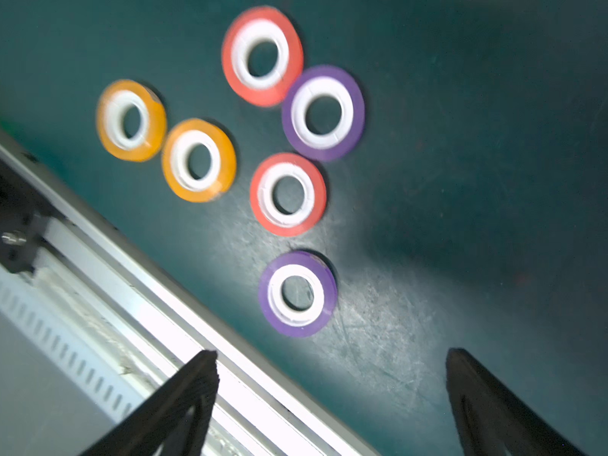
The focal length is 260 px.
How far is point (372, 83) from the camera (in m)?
0.164
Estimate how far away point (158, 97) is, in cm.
19.5
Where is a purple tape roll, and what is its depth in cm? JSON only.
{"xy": [322, 81], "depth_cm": 16.7}
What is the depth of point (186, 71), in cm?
19.0
